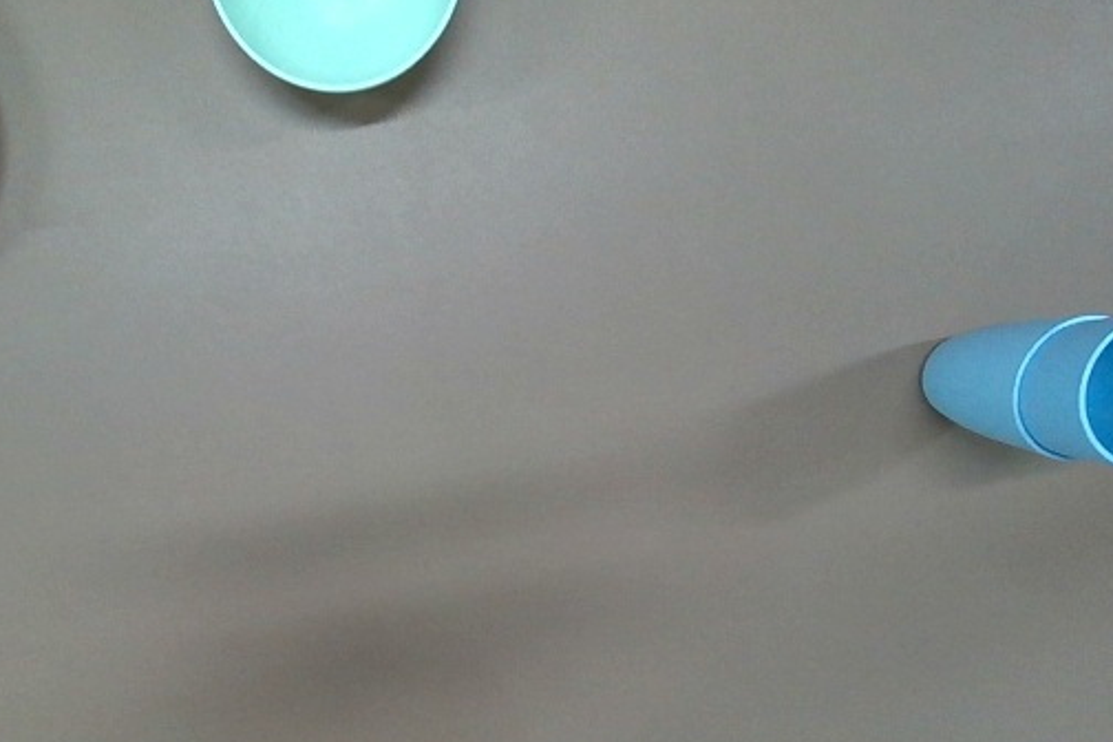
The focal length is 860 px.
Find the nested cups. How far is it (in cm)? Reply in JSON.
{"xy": [1045, 385], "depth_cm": 43.9}
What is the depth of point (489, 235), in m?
0.525
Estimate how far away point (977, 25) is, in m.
0.514
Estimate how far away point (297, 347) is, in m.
0.534
